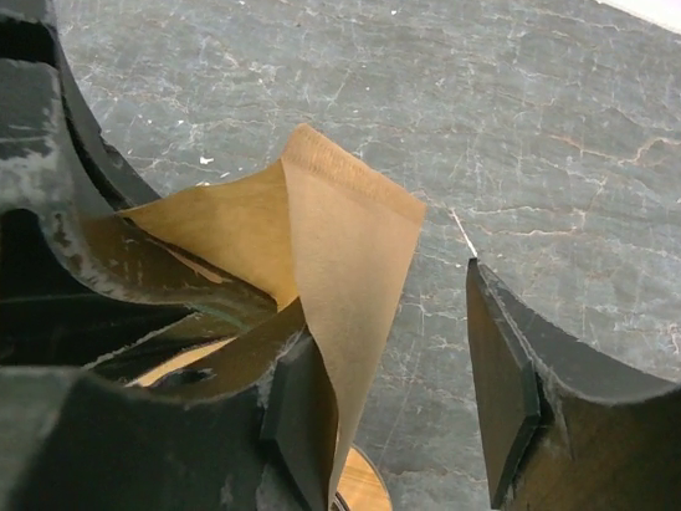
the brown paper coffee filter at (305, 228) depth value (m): 0.13
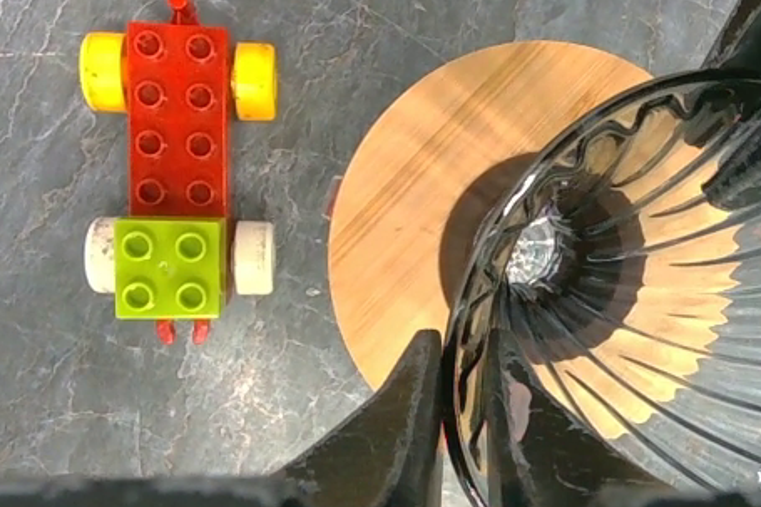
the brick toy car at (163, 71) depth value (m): 0.24
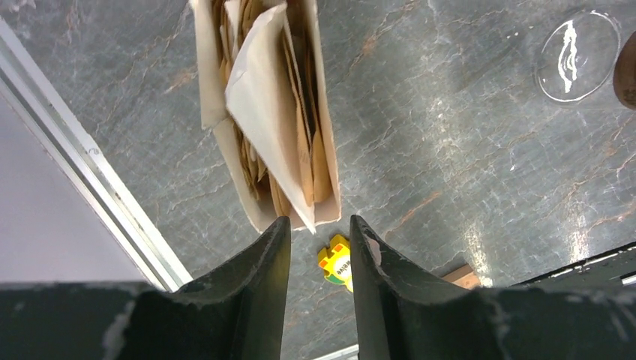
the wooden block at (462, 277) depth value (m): 0.38
